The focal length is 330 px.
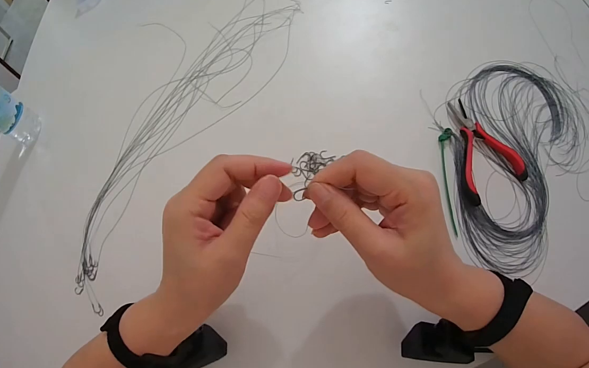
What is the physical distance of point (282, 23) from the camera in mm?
401

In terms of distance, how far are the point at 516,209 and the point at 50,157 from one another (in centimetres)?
61.5

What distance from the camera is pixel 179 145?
36.5 cm

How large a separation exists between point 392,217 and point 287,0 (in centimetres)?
36.0

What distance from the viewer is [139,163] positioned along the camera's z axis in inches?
14.38

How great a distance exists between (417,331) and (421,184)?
135 millimetres

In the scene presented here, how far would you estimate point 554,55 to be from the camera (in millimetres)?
331

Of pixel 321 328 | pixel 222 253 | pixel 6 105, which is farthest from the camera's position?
pixel 6 105

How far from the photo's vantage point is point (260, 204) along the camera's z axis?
20.1cm

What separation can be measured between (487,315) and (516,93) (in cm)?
28.2

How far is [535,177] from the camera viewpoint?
0.293 meters

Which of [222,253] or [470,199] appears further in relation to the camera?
[470,199]

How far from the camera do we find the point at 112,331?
0.700 ft

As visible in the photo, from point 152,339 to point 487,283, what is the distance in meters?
0.240

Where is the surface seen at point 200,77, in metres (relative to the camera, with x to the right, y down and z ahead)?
(-0.120, -0.137, 0.391)

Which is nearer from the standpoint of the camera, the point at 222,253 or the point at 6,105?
the point at 222,253

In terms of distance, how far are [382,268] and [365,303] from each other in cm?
12.2

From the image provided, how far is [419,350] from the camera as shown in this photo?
229mm

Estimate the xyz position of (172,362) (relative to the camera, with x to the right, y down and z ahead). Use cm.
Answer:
(-10.0, 15.4, 23.2)

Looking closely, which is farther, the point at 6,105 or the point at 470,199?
the point at 6,105

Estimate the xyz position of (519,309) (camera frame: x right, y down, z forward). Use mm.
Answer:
(171, 98, 189)

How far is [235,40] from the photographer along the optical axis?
15.91 inches

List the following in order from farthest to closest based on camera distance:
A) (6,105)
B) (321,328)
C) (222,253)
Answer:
(6,105) > (321,328) > (222,253)
